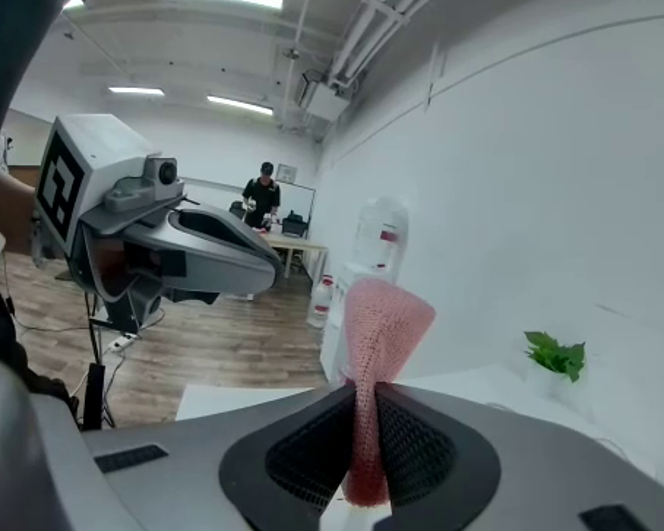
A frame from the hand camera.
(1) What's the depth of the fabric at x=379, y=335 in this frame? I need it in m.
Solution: Approximately 0.11 m
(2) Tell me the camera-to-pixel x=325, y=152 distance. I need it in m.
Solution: Approximately 4.44 m
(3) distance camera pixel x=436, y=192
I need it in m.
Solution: Approximately 1.12 m
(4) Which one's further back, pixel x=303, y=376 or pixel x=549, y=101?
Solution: Pixel x=303, y=376
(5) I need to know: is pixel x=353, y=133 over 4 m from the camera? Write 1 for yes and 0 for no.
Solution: 0
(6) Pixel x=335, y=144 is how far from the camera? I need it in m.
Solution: Approximately 3.73 m
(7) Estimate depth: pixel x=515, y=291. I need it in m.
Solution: Approximately 0.62 m
